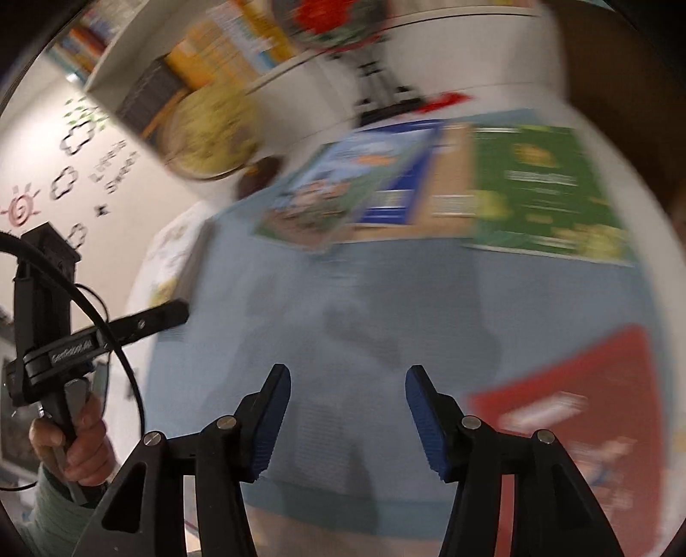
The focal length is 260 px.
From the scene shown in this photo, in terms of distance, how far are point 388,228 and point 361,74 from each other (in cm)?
35.4

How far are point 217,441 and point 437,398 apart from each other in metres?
0.079

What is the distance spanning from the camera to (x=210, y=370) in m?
0.317

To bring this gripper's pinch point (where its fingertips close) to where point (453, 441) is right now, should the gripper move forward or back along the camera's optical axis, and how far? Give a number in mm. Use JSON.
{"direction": "back", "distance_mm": 58}

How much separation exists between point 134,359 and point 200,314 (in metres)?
0.324

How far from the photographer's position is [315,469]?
0.665 ft

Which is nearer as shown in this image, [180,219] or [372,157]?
[372,157]

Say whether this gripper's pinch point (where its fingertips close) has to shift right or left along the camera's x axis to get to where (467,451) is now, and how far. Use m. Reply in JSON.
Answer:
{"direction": "right", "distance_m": 0.037}

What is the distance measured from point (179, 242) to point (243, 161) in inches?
12.88

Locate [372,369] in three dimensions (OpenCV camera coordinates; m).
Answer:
(0.024, 0.058, 0.224)

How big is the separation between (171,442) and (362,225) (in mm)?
275

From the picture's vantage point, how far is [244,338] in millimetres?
311

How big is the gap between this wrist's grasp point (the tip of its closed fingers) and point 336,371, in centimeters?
11.2

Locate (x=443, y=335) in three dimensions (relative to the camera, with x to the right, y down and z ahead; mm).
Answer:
(82, 27, 208)

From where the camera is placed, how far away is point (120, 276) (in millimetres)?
1249

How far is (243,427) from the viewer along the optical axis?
7.7 cm

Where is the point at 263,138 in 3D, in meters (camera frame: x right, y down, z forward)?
(-0.201, -0.402, 0.536)

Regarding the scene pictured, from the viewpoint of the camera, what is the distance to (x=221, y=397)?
28.7cm

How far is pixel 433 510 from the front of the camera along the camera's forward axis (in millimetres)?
149

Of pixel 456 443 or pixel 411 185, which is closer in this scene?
pixel 456 443

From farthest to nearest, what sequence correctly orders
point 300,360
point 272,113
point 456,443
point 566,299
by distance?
point 272,113 → point 300,360 → point 566,299 → point 456,443

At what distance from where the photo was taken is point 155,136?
0.482m

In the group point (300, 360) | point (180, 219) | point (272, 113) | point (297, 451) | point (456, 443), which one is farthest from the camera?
point (180, 219)

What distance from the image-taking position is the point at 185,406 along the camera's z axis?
31.3 centimetres

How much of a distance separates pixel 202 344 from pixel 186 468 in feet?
1.075

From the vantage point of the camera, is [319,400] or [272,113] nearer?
[319,400]

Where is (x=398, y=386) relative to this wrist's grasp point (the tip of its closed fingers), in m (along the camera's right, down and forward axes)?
(0.043, 0.032, 0.078)
